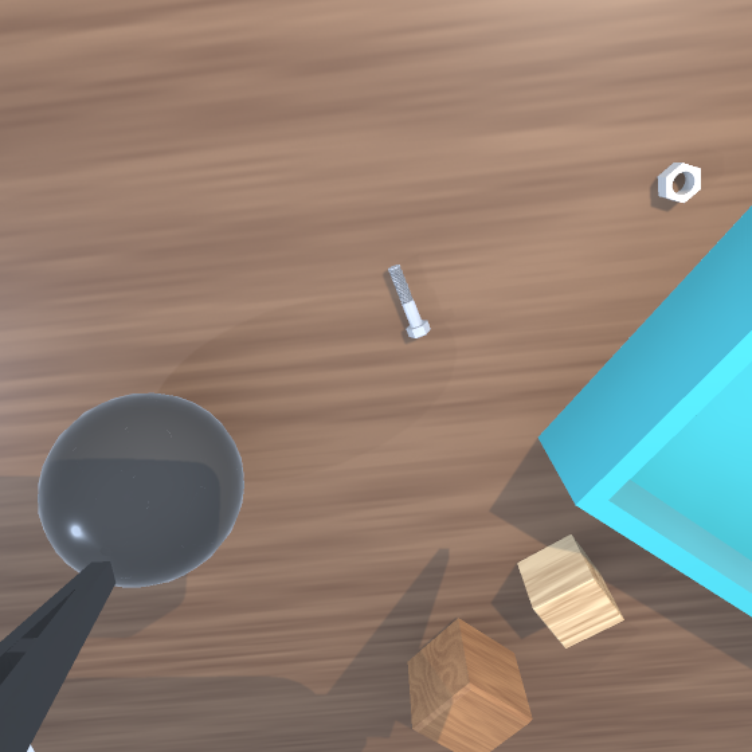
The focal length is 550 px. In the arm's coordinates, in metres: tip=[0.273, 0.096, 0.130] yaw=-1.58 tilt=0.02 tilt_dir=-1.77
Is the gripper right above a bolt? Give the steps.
Bolt: pixel (408, 304)
Where the gripper would land: (410, 350)
Error right in the image ≈ -0.001 m
Error up in the image ≈ 0.017 m
Image right, in the arm's axes = (cos(yaw), sin(yaw)) = (cos(-1.58), sin(-1.58)) = (-0.009, -1.000)
Image up, in the arm's axes = (-sin(yaw), cos(yaw)) = (1.000, -0.009)
Move = error right × image right + error up × image up = -0.001 × (-0.009, -1.000) + 0.017 × (1.000, -0.009) = (0.017, 0.001) m
Goal = tip + move = (0.273, 0.096) + (0.017, 0.001) = (0.290, 0.097) m
Distance to move = √(0.017² + 0.001²) = 0.017 m
Lined up (within 0.02 m)? 0.017 < 0.02, so yes
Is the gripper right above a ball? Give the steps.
Ball: pixel (141, 488)
Where the gripper would land: (410, 350)
Error right in the image ≈ -0.072 m
Error up in the image ≈ -0.017 m
Image right, in the arm's axes = (cos(yaw), sin(yaw)) = (cos(-1.58), sin(-1.58)) = (-0.009, -1.000)
Image up, in the arm's axes = (-sin(yaw), cos(yaw)) = (1.000, -0.009)
Move = error right × image right + error up × image up = -0.072 × (-0.009, -1.000) + (-0.017) × (1.000, -0.009) = (-0.016, 0.072) m
Goal = tip + move = (0.273, 0.096) + (-0.016, 0.072) = (0.257, 0.168) m
Distance to move = √((-0.016)² + 0.072²) = 0.074 m
Lined up (within 0.02 m)? 0.074 ≥ 0.02, so no
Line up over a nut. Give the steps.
Nut: pixel (686, 188)
Where the gripper would land: (410, 350)
Error right in the image ≈ 0.080 m
Error up in the image ≈ 0.050 m
Image right, in the arm's axes = (cos(yaw), sin(yaw)) = (cos(-1.58), sin(-1.58)) = (-0.009, -1.000)
Image up, in the arm's axes = (-sin(yaw), cos(yaw)) = (1.000, -0.009)
Move = error right × image right + error up × image up = 0.080 × (-0.009, -1.000) + 0.050 × (1.000, -0.009) = (0.049, -0.080) m
Goal = tip + move = (0.273, 0.096) + (0.049, -0.080) = (0.322, 0.016) m
Distance to move = √(0.049² + (-0.080)²) = 0.094 m
Lined up before moving (within 0.02 m)? 0.094 ≥ 0.02, so no
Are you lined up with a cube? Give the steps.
Cube: pixel (466, 690)
Where the gripper would land: (410, 350)
Error right in the image ≈ 0.019 m
Error up in the image ≈ -0.119 m
Image right, in the arm's axes = (cos(yaw), sin(yaw)) = (cos(-1.58), sin(-1.58)) = (-0.009, -1.000)
Image up, in the arm's axes = (-sin(yaw), cos(yaw)) = (1.000, -0.009)
Move = error right × image right + error up × image up = 0.019 × (-0.009, -1.000) + (-0.119) × (1.000, -0.009) = (-0.119, -0.018) m
Goal = tip + move = (0.273, 0.096) + (-0.119, -0.018) = (0.154, 0.078) m
Distance to move = √((-0.119)² + (-0.018)²) = 0.120 m
Lined up (within 0.02 m)? 0.120 ≥ 0.02, so no
